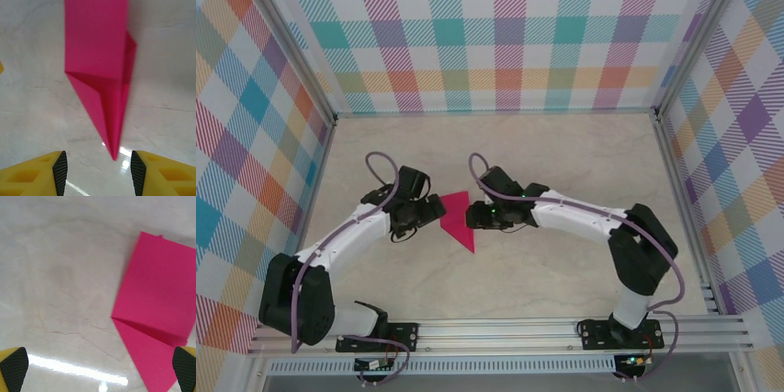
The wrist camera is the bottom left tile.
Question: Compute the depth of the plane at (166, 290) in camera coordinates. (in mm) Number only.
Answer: 177

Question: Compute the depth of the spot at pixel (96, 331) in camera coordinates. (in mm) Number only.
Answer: 177

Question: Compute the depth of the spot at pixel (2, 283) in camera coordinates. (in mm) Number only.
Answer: 150

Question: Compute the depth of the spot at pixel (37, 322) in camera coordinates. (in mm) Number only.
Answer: 161

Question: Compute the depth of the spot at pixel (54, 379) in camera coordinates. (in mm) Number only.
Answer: 171

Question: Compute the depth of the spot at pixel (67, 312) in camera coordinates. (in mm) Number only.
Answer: 167

